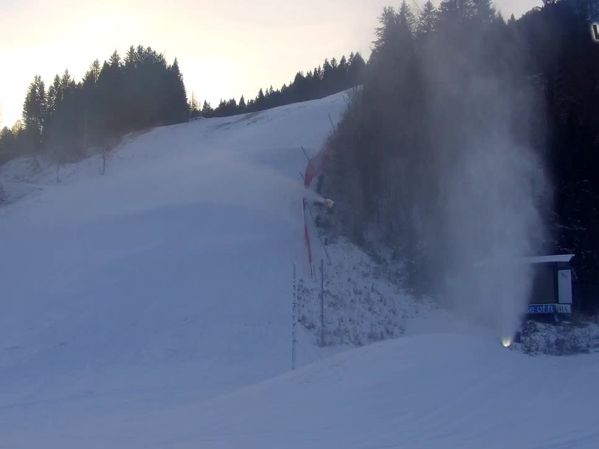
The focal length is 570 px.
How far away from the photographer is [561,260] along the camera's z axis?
1977 cm

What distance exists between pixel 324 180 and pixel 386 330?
10.6 metres

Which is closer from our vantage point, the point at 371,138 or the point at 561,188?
the point at 561,188

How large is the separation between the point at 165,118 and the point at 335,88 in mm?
22777

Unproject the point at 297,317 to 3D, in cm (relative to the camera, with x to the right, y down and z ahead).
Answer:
(-5, 325, 1991)

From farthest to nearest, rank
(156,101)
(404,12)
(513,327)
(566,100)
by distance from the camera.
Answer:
(156,101) → (404,12) → (566,100) → (513,327)

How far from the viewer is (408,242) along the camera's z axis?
86.7ft

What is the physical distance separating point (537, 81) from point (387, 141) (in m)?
7.59

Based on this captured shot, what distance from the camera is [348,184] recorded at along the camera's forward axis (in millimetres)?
28515

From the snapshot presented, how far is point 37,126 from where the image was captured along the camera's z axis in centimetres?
6734

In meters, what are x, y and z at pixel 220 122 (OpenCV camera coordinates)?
(-8.47, -10.97, 61.47)

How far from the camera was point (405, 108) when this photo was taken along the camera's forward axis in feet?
96.9

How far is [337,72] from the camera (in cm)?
7722

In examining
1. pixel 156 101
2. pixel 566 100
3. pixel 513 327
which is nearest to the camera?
pixel 513 327

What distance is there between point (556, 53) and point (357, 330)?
659 inches

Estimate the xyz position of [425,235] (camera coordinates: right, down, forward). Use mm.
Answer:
(5866, 507, 26445)

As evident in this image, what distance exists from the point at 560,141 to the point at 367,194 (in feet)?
29.5

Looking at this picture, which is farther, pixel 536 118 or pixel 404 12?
pixel 404 12

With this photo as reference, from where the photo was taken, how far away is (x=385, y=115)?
29.8 metres

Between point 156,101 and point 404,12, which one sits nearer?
point 404,12

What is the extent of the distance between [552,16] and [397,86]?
8680mm

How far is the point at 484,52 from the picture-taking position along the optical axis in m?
29.2

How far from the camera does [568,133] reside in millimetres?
24110
